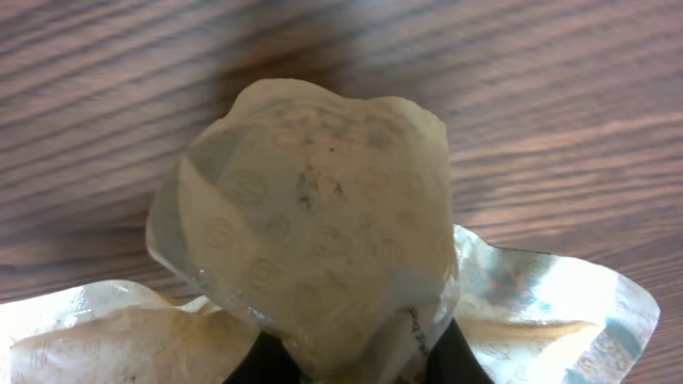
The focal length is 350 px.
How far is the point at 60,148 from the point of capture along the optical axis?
5.37 inches

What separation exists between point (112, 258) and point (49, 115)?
6.7 centimetres

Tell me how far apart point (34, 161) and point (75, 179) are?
0.01 meters

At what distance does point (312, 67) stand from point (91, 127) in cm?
8.9

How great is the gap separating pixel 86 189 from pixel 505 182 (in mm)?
184

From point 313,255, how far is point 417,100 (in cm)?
9.2

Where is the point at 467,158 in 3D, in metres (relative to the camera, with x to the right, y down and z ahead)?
(0.055, -0.015, 0.153)

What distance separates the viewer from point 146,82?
0.422 ft

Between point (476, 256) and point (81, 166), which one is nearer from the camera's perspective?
point (81, 166)

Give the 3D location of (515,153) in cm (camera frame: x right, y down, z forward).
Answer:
(7.7, -1.8, 15.4)

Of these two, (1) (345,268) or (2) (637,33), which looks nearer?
(1) (345,268)

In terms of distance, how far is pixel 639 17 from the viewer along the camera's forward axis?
13.3 centimetres

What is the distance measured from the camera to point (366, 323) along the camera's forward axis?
0.07m

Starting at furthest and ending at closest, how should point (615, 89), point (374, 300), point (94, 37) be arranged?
point (615, 89) > point (94, 37) > point (374, 300)

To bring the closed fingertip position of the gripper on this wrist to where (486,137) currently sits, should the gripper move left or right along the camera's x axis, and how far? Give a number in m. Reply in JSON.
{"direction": "right", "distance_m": 0.063}

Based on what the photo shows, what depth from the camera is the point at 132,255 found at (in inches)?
6.31

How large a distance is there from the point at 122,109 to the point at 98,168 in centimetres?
2.8

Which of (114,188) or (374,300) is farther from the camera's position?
(114,188)

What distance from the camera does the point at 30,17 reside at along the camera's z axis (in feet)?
0.38

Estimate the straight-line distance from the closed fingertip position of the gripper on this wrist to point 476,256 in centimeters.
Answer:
9.9

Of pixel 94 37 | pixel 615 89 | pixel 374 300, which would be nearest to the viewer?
pixel 374 300

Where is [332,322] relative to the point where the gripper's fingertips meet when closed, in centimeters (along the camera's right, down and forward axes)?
(-0.1, -0.8, -2.6)

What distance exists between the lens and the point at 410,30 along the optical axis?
0.421 ft

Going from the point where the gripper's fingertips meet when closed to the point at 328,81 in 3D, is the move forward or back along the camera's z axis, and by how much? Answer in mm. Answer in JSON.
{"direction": "forward", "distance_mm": 39}

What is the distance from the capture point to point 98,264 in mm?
161

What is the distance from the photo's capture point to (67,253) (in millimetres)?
157

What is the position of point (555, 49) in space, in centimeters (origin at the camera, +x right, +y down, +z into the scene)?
(8.4, -5.7, 13.6)
